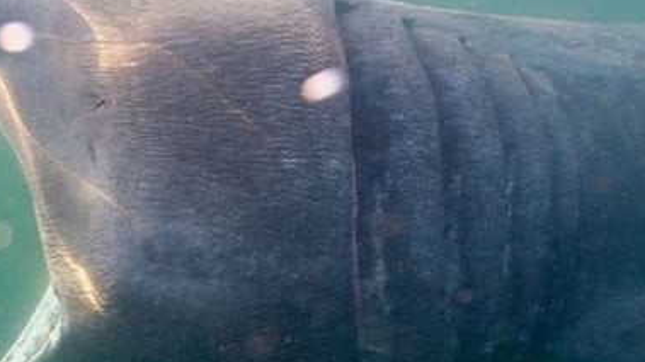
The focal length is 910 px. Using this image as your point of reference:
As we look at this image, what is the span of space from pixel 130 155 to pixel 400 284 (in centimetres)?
113

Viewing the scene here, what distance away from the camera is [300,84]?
3319mm

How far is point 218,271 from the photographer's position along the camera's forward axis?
3037 mm

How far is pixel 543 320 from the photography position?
438cm

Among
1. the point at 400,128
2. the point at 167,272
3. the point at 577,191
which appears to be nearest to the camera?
the point at 167,272

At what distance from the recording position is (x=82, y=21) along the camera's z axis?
11.4 ft

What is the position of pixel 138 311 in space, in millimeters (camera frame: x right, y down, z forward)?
(-605, 431, 2930)

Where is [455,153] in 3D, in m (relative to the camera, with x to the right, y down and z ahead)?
(0.53, -0.11, 3.76)

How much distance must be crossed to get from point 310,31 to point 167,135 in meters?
0.74

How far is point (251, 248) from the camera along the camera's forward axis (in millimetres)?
3082

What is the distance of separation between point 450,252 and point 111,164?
4.56ft

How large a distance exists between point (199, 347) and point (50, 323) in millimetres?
1196

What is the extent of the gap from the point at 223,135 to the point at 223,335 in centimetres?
70

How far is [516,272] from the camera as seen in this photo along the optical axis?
4.02 m

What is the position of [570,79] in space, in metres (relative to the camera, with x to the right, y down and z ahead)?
(1.26, -0.52, 4.90)

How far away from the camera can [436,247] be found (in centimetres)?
355

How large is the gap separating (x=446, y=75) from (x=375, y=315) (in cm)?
113

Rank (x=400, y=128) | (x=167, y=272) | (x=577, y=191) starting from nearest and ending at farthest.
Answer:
(x=167, y=272) → (x=400, y=128) → (x=577, y=191)

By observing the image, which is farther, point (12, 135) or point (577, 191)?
point (577, 191)

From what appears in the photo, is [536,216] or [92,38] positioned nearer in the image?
[92,38]

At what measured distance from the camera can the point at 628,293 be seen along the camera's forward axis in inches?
184

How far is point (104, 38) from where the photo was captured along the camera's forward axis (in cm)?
340

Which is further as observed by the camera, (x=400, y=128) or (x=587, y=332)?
(x=587, y=332)
